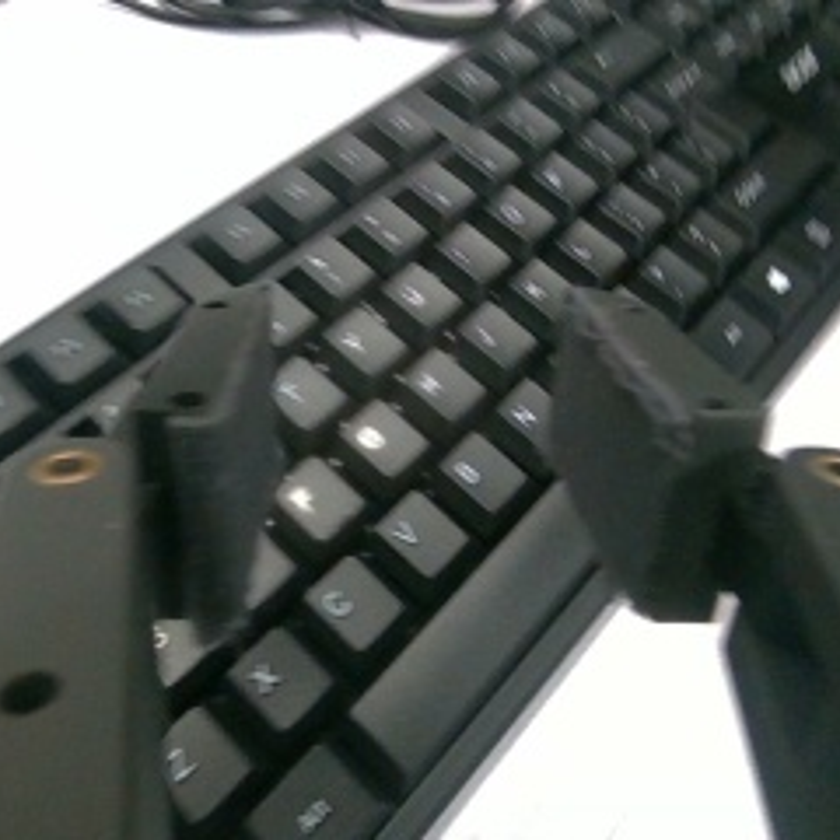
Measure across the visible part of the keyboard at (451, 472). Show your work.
Real size ≈ 12.6 cm
Endpoints: (262, 179), (566, 649)
Size in the image = sqrt((566 - 262)^2 + (649 - 179)^2) = 560 px
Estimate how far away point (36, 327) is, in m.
0.162
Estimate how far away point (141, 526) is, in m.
0.075
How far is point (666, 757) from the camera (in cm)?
14.8
